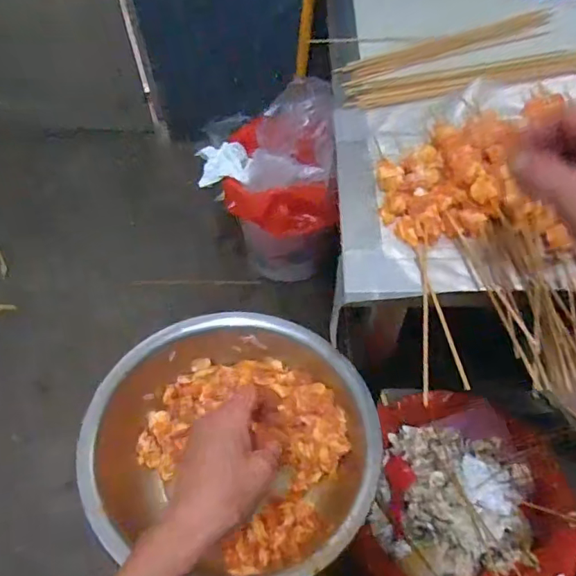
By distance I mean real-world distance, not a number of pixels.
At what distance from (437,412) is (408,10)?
2.174 feet

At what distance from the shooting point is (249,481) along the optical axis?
13.47 inches

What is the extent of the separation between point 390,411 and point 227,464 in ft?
1.207

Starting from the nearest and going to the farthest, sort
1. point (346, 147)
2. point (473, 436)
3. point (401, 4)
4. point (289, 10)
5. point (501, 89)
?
point (346, 147) → point (501, 89) → point (473, 436) → point (401, 4) → point (289, 10)

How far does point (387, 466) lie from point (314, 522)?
14.7 centimetres

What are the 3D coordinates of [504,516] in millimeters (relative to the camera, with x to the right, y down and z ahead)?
(262, 278, 580)

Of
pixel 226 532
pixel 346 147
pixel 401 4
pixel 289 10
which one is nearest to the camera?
pixel 226 532

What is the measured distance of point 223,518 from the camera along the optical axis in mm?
327

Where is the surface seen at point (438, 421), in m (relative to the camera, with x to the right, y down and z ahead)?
(0.200, 0.180, 0.647)

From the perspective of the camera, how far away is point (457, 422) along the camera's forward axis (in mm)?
650

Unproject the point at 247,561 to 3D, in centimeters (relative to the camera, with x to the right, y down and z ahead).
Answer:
(-4.3, 28.9, 49.8)

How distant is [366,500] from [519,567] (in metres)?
0.210

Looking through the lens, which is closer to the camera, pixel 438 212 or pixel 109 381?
pixel 438 212

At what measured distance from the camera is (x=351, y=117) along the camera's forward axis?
58.5cm

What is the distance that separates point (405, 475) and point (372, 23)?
74.5 cm

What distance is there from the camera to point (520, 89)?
0.568m

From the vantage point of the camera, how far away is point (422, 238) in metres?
0.461

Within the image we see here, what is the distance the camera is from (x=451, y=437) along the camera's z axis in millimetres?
637

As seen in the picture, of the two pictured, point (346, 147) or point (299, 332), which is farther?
point (299, 332)

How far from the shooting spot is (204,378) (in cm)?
64.3

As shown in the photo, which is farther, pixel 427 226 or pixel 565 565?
pixel 565 565

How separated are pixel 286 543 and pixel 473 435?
0.288 meters

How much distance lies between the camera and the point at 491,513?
1.895 feet
